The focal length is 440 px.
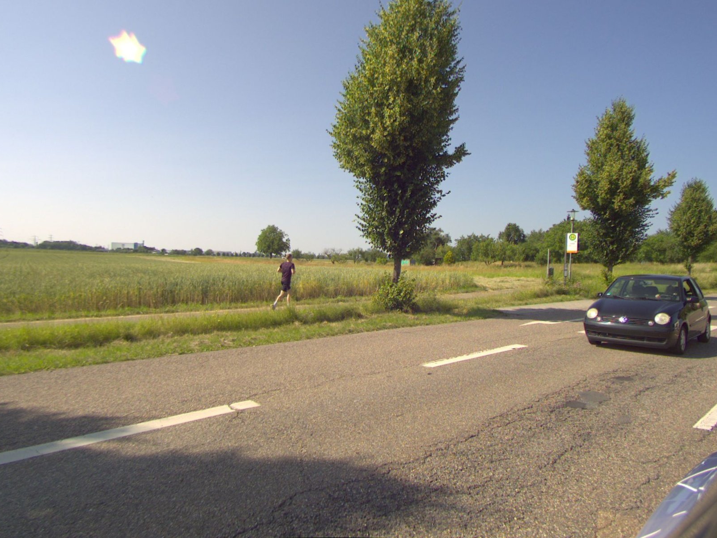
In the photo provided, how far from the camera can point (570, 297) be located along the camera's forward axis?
74.2 feet

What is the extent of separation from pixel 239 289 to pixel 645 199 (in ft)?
79.0

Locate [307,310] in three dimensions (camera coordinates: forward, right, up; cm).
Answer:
(1294, -150, -115)

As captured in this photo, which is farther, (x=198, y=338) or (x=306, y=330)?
(x=306, y=330)

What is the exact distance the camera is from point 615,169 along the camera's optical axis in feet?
86.7

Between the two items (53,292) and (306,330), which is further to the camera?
(53,292)

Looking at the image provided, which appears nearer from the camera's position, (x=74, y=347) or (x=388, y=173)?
(x=74, y=347)

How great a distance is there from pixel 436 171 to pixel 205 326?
8357 millimetres

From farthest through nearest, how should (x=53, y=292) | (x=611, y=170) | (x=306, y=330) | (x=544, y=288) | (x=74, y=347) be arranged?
(x=611, y=170) > (x=544, y=288) > (x=53, y=292) > (x=306, y=330) > (x=74, y=347)

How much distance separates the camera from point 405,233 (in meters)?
14.6

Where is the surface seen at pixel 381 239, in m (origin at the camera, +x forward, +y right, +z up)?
(14.70, 0.74, 0.94)

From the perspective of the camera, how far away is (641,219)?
89.5 ft

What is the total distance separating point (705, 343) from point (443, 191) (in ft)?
26.3

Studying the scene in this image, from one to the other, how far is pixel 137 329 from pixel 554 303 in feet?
56.4

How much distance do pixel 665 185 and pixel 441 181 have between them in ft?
61.3

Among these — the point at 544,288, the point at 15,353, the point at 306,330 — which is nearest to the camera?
the point at 15,353

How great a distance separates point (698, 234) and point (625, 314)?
138 feet

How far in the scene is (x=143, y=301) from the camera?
14500 mm

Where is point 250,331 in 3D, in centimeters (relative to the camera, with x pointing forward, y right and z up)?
(1068, -262, -147)

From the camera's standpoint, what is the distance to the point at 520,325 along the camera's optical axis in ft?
39.7

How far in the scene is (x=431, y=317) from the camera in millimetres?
13368

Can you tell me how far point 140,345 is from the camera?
331 inches

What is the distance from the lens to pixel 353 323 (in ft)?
40.2
